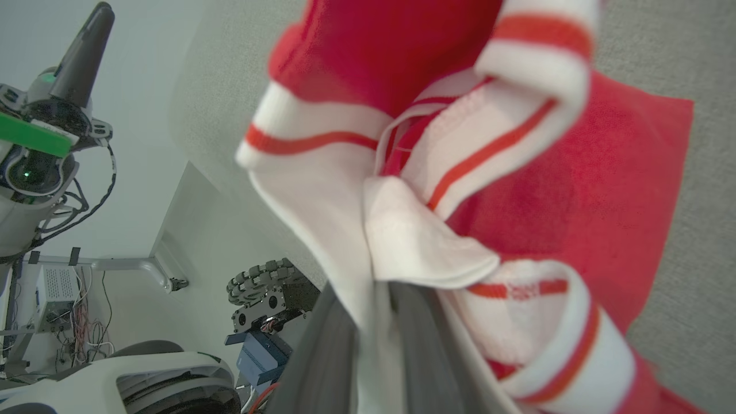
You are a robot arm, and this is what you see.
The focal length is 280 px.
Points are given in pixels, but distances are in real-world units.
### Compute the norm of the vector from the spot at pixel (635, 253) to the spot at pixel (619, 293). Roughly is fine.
approx 0.02 m

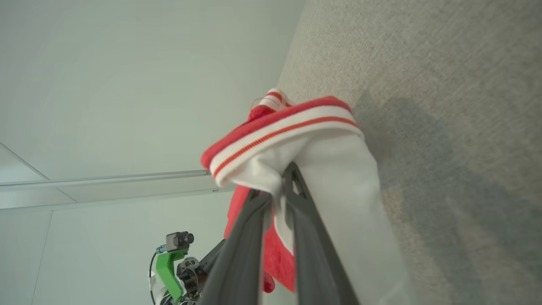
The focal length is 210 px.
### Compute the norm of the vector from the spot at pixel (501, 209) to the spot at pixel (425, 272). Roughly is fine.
approx 0.07 m

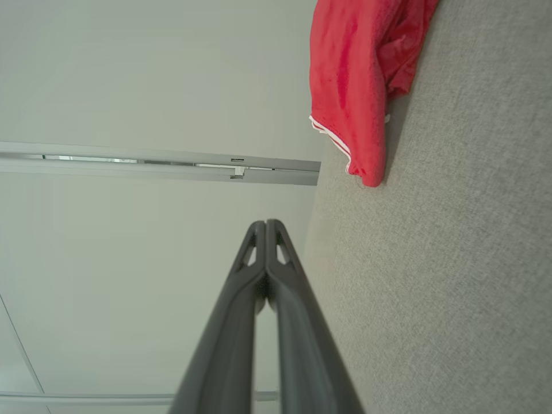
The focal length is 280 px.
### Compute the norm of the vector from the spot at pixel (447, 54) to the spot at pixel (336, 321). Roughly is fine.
approx 0.25 m

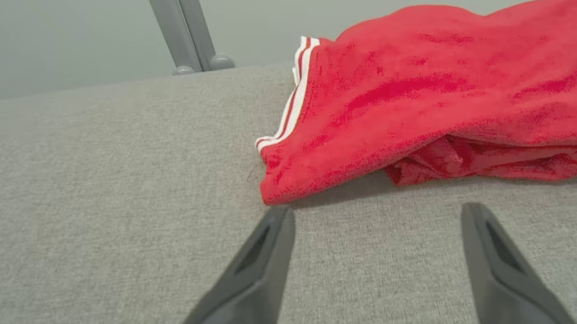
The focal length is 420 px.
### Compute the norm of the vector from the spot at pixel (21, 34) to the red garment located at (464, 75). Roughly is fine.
approx 0.72 m

